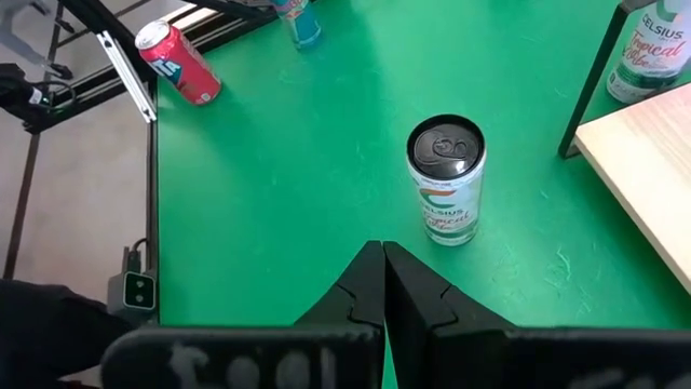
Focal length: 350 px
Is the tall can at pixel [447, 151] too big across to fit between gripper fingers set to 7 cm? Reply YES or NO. NO
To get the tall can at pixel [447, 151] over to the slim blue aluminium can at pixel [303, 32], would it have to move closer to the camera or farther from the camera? farther
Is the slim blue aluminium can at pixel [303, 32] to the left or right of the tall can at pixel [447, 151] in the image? left
